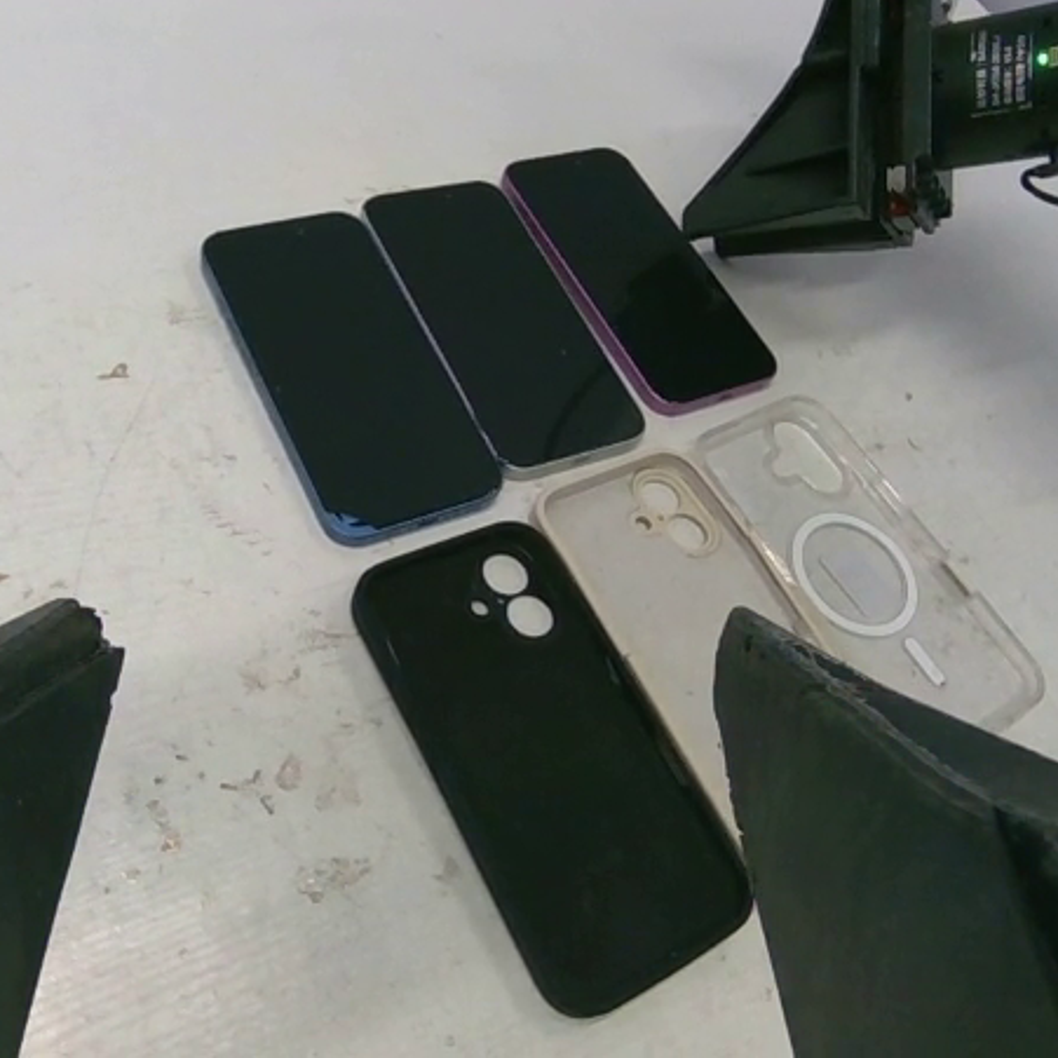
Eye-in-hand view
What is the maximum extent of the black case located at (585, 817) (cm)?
I'd put the black case located at (585, 817) at 15.2 centimeters.
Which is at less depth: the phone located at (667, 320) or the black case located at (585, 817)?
The black case is nearer.
